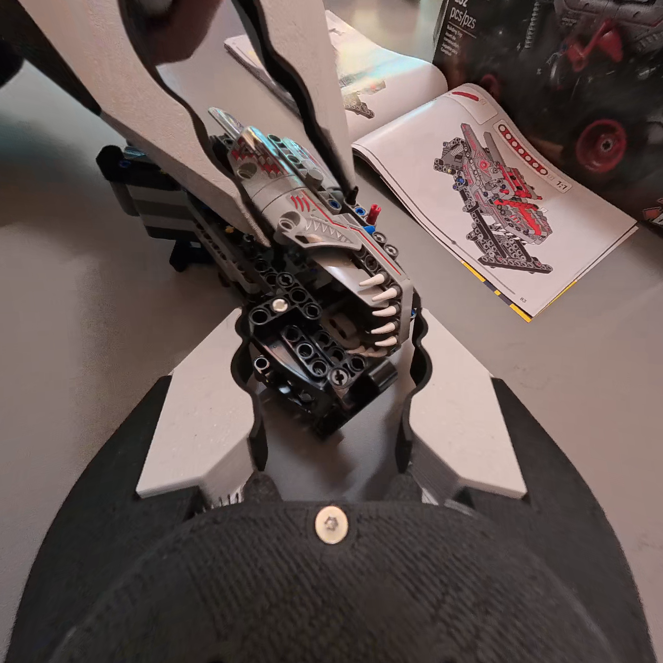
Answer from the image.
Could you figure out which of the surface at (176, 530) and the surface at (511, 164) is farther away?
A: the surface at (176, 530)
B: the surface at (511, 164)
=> B
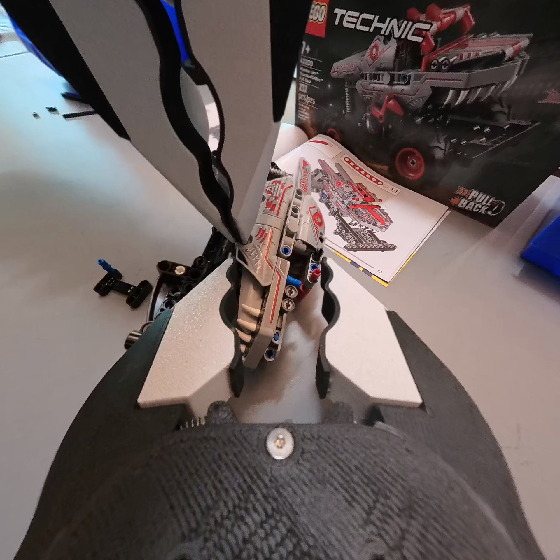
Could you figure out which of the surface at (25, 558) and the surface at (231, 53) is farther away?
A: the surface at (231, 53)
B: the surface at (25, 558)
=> A
